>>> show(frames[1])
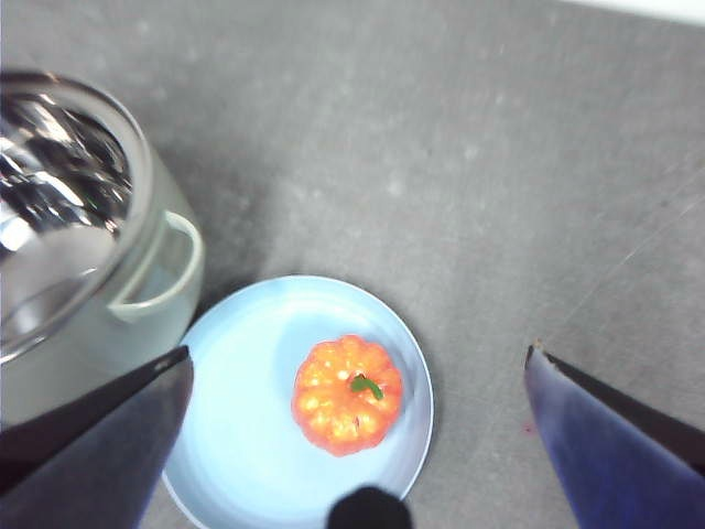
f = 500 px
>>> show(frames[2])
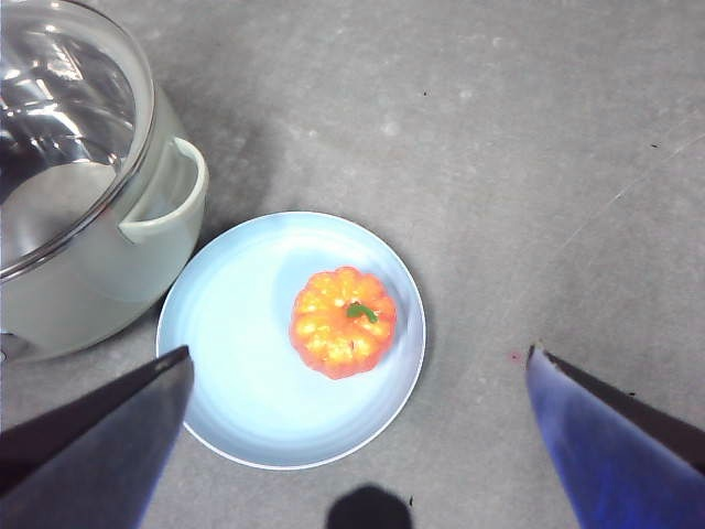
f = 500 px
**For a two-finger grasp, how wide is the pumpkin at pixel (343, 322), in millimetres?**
~75 millimetres.

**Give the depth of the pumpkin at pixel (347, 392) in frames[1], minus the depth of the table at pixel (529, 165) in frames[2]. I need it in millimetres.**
-139 millimetres.

